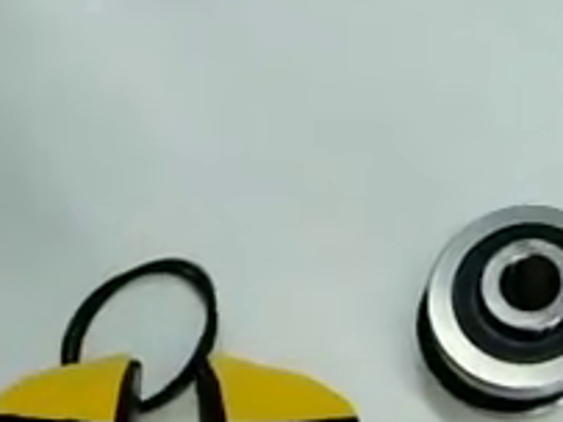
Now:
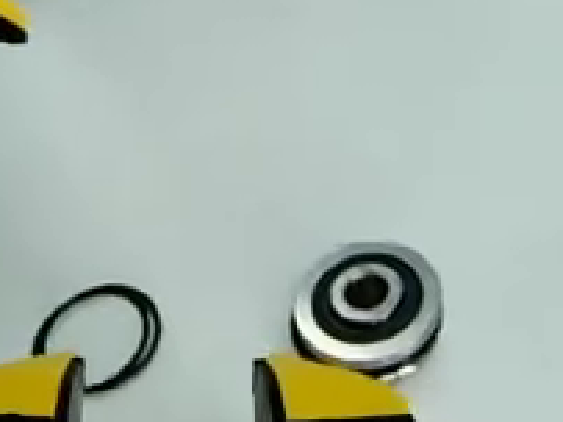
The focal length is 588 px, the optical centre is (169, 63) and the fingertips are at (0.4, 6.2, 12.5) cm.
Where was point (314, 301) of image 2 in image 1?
[457, 293]
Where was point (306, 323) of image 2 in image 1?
[445, 325]
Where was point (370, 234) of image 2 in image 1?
[505, 199]
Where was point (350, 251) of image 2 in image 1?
[501, 221]
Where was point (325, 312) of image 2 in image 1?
[473, 310]
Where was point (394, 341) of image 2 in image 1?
out of view
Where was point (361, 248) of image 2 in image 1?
[516, 217]
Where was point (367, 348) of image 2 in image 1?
[532, 371]
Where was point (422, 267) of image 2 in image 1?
out of view
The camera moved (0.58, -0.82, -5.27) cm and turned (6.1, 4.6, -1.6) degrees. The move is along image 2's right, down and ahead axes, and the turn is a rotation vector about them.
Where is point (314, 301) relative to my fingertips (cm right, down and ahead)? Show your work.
In image 1: (457, 293)
Lens distortion: too large to triangulate
Depth by eye: about 15.0 cm
Right of the camera: about 4.0 cm
Down from the camera: about 6.6 cm
Offset = (right, down, depth) - fingertips = (4.0, 6.6, 15.0) - (0.4, 6.2, 12.5) = (3.6, 0.4, 2.5) cm
Between the fingers? no
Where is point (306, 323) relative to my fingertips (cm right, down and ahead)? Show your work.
In image 1: (445, 325)
Lens distortion: too large to triangulate
Depth by eye: about 14.5 cm
Right of the camera: about 3.7 cm
Down from the camera: about 7.0 cm
Offset = (right, down, depth) - fingertips = (3.7, 7.0, 14.5) - (0.4, 6.2, 12.5) = (3.3, 0.8, 2.0) cm
Between the fingers? no
